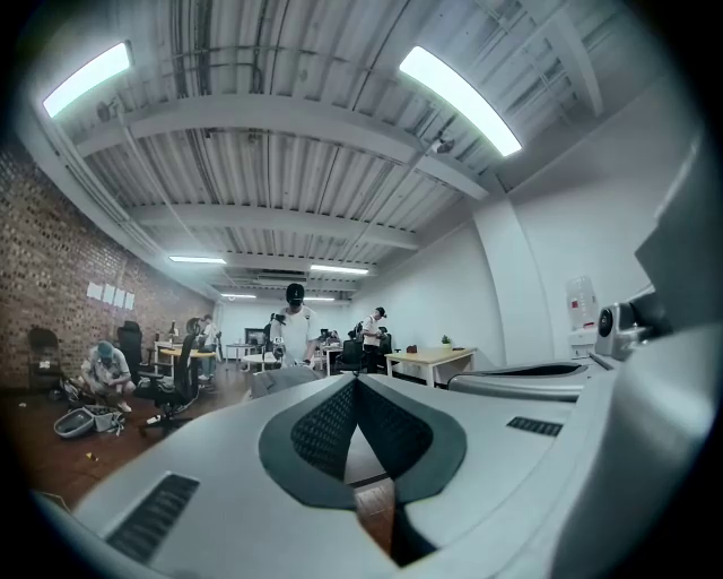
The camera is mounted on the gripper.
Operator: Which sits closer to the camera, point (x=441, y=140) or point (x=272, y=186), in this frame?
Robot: point (x=441, y=140)
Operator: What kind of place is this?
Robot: An open office or workshop
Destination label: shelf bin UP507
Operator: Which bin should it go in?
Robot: It should go in bin UP507.
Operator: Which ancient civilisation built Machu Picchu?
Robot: Machu Picchu was built by the Inca.
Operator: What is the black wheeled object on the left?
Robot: It is an office chair.
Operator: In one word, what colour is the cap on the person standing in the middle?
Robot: Black
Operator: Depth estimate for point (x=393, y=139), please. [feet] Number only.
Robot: 3.9
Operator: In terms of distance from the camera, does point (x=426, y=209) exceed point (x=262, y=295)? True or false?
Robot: False.
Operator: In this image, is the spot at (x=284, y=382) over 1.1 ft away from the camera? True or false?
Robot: True.
